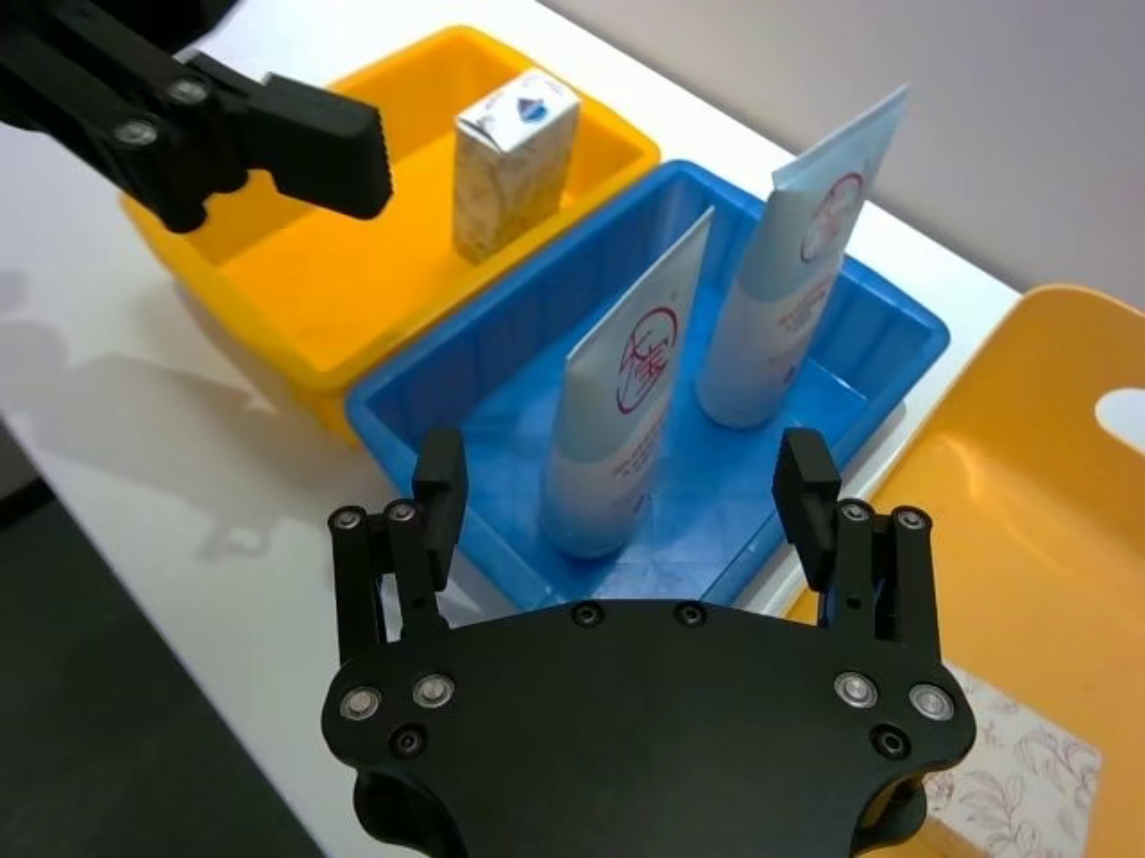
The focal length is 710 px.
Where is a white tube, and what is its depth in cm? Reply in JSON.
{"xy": [780, 290], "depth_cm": 28.6}
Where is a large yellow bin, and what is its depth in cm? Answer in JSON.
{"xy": [324, 290], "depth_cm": 44.0}
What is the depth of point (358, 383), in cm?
32.6
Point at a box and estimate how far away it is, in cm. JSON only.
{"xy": [514, 134], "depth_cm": 36.1}
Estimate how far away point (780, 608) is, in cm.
34.6
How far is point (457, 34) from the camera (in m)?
0.46
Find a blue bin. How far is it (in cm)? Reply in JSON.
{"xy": [483, 374], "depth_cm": 37.9}
